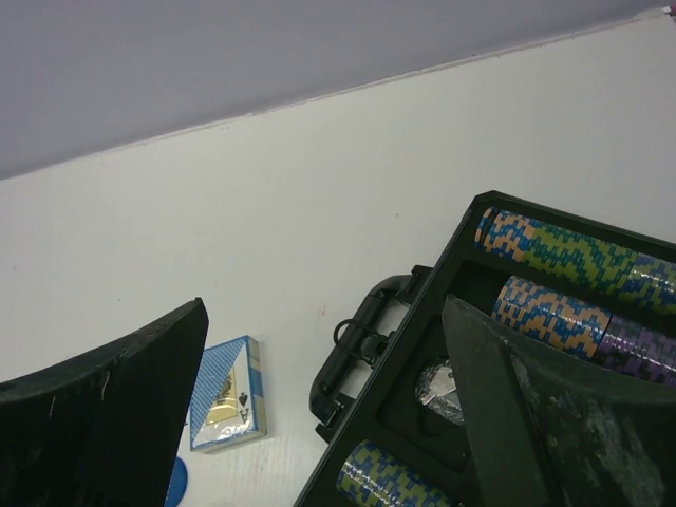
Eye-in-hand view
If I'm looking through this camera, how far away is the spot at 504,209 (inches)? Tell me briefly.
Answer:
The camera sees the spot at 504,209 at a depth of 13.4in.
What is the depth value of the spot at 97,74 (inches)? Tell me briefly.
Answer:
The spot at 97,74 appears at a camera distance of 21.8in.
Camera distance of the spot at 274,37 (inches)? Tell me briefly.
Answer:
The spot at 274,37 is at a depth of 20.0in.
